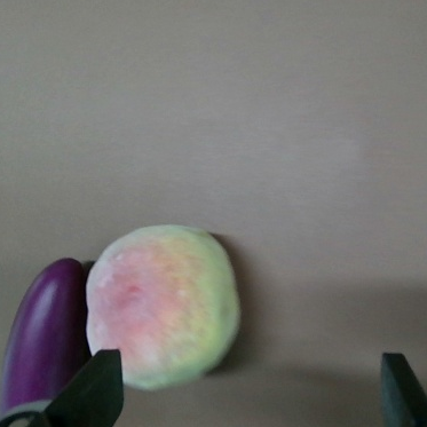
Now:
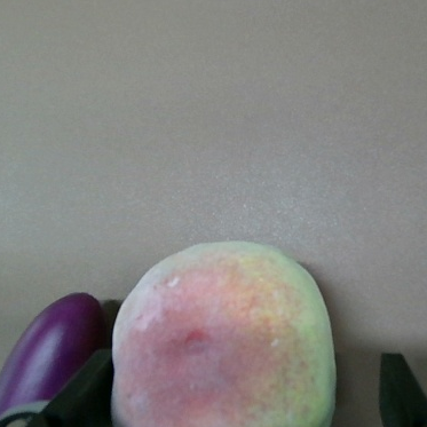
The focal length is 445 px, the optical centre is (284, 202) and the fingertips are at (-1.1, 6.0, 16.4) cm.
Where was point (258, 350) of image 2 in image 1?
[171, 297]
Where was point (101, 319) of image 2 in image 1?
[81, 275]
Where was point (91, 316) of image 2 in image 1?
[73, 274]
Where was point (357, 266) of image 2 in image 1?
[259, 236]
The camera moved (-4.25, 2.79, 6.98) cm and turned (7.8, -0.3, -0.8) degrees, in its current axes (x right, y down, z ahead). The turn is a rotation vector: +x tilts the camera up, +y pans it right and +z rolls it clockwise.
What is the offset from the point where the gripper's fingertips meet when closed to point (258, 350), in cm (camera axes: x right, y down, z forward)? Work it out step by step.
In image 1: (171, 297)
Lens distortion: small
Corrected for the turn = (171, 297) rotated by (-7.8, 0.3, 0.8) degrees = (167, 361)
Shift in x = 167 − 258 = -91 px
Pixels from centre = 167 − 284 = -117 px
Depth = (focal length × move right − pixels from centre × move ahead) / shift = (445 × (-4.25) − (-117) × 6.98) / (-91) = (-1891.25 − (-816.66)) / (-91) = -1074.59 / (-91) = 11.8 cm
Right of the camera = (x − centre x) × depth / focal length = (258 − 284) × 11.8 / 445 = -0.7 cm
Down from the camera = (y − centre y) × depth / focal length = (350 − 202) × 11.8 / 445 = 3.9 cm
From the fingertips = (right, down, depth) − fingertips = (-0.7, 3.9, 11.8) − (-1.1, 6.0, 16.4) = (0.4, -2.1, -4.6) cm
Would the fingertips close on that exact spot? no
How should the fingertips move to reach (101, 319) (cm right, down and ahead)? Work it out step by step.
In image 1: (81, 275)
Lens distortion: small
Corrected for the turn = (81, 275) rotated by (-7.8, 0.3, 0.8) degrees = (76, 336)
Shift in x = 76 − 101 = -25 px
Pixels from centre = 76 − 284 = -208 px
Depth = (focal length × move right − pixels from centre × move ahead) / shift = (445 × (-4.25) − (-208) × 6.98) / (-25) = (-1891.25 − (-1451.84)) / (-25) = -439.41 / (-25) = 17.6 cm
Right of the camera = (x − centre x) × depth / focal length = (101 − 284) × 17.6 / 445 = -7.2 cm
Down from the camera = (y − centre y) × depth / focal length = (319 − 202) × 17.6 / 445 = 4.6 cm
From the fingertips = (right, down, depth) − fingertips = (-7.2, 4.6, 17.6) − (-1.1, 6.0, 16.4) = (-6.1, -1.4, 1.2) cm
Would the fingertips close on that exact spot? no
